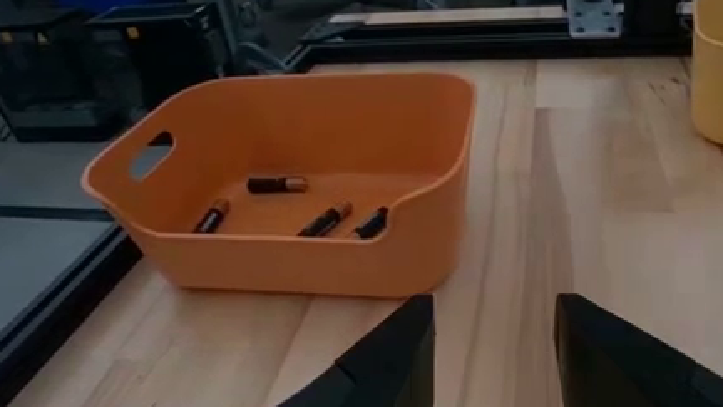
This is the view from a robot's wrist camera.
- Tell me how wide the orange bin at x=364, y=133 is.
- I'd say 20.2 cm.
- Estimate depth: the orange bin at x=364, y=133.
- The camera is 37.7 cm from the orange bin at x=364, y=133.
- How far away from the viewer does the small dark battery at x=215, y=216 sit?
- Approximately 36.4 cm.
